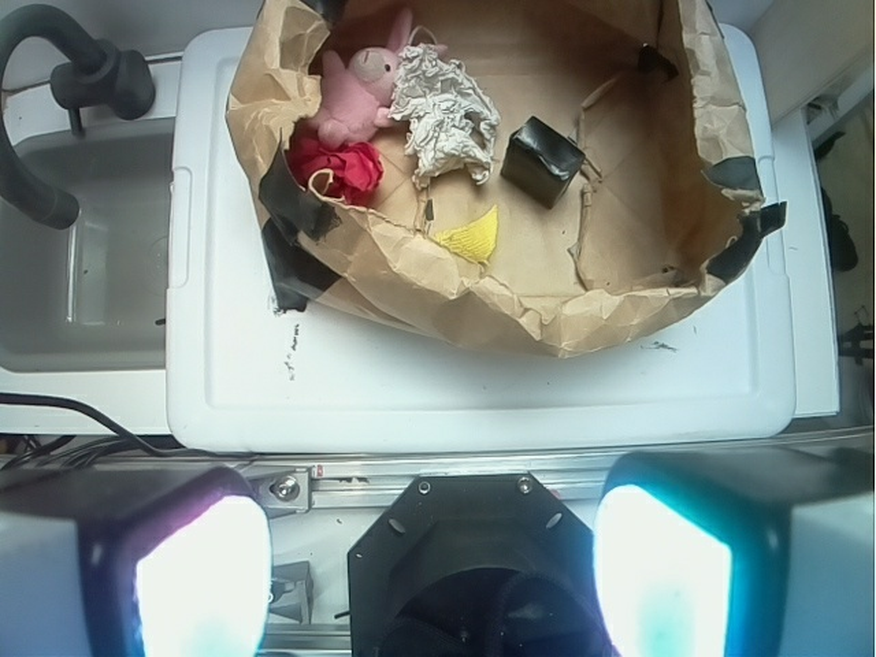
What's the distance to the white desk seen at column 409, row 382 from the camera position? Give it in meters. ~0.279 m
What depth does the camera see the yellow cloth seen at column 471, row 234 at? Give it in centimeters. ~27.1 cm
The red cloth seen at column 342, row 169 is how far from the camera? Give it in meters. ~0.258 m
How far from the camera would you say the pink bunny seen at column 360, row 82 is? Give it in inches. ~10.7 in
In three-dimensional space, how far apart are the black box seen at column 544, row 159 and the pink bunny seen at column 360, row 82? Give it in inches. ~4.8 in
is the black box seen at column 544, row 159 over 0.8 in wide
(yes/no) yes
